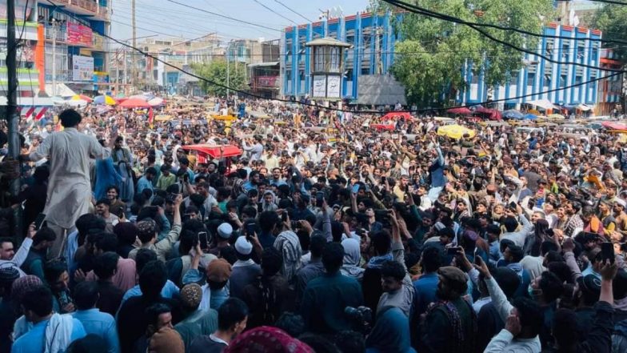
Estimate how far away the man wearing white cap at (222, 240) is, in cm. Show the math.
Edge pixels: (228, 222), (218, 255)
Actual span: about 30.0 cm
Apparent span = sqrt((228 - 218)^2 + (255 - 222)^2) = 34 px
Focal length: about 690 px
Depth = focal length * actual span / apparent span = 690 * 30.0 / 34 = 608.8 cm
